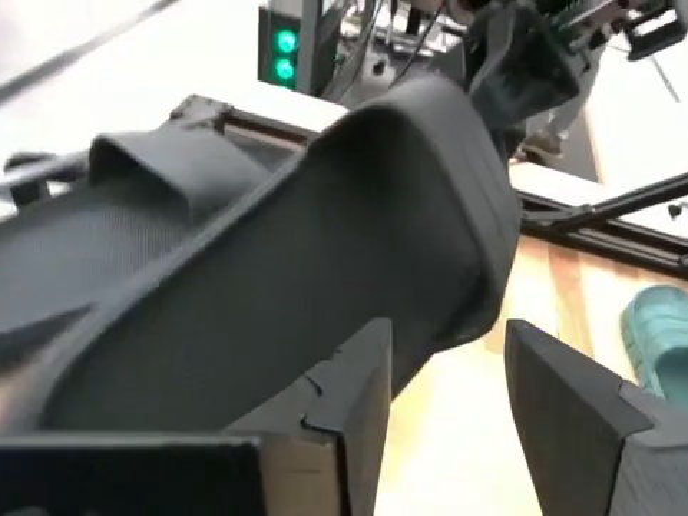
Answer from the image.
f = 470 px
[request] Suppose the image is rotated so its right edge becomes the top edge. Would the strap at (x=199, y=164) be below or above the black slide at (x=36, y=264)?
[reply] Above
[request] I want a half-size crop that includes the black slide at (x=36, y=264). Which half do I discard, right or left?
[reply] Right
